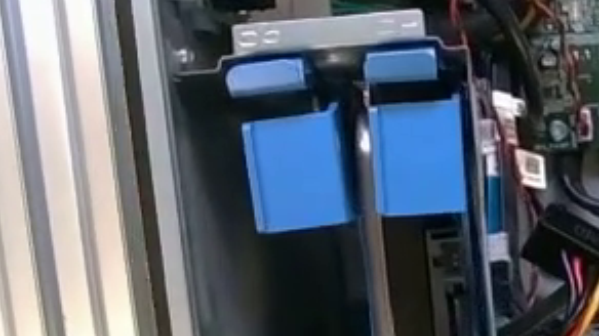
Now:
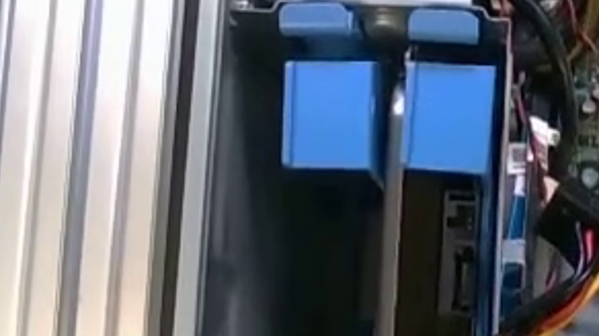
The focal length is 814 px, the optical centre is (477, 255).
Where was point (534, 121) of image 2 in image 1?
[496, 96]
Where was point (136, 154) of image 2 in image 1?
[89, 163]
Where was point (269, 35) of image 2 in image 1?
[218, 95]
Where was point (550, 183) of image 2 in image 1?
[522, 156]
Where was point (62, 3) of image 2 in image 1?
out of view
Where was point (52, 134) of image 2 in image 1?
out of view
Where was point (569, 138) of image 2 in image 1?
[535, 111]
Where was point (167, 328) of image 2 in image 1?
out of view
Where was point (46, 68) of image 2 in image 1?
out of view
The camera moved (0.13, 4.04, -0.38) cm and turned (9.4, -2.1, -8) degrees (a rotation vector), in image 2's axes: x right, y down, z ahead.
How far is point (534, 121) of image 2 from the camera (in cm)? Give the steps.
In image 1: (496, 96)
Lens distortion: small
Without the rotation = (496, 96) rotated by (-9.4, 2.1, 8) degrees = (538, 237)
Shift in y = 237 - 121 = 116 px
Pixels from centre = 237 - 255 = -18 px
Depth = (focal length * move down - pixels from centre * move ahead) / shift = (814 * 4.04 - (-18) * (-0.38)) / 116 = (3288.56 - 6.84) / 116 = 3281.72 / 116 = 28.3 cm
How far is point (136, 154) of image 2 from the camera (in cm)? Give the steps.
In image 1: (89, 163)
Lens distortion: small
Without the rotation = (89, 163) rotated by (-9.4, 2.1, 8) degrees = (136, 247)
Shift in y = 247 - 154 = 93 px
Pixels from centre = 247 - 255 = -8 px
Depth = (focal length * move down - pixels from centre * move ahead) / shift = (814 * 4.04 - (-8) * (-0.38)) / 93 = (3288.56 - 3.04) / 93 = 3285.52 / 93 = 35.3 cm
